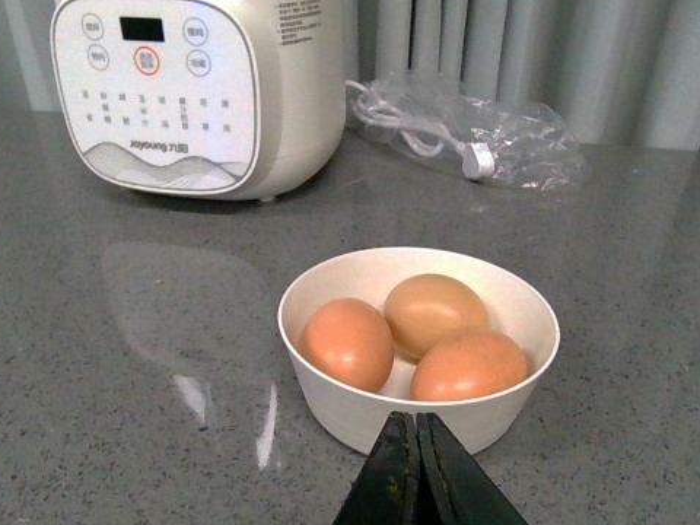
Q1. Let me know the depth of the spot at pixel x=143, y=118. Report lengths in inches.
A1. Estimated at 16.3 inches.

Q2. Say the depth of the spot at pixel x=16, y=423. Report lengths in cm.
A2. Estimated at 25.2 centimeters.

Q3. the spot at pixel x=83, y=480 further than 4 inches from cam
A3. Yep.

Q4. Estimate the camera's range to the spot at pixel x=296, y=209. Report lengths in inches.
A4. Depth: 18.6 inches.

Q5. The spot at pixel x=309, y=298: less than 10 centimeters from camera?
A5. Nope.

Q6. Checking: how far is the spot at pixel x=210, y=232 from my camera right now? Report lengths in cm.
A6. Maybe 43.0 centimeters.

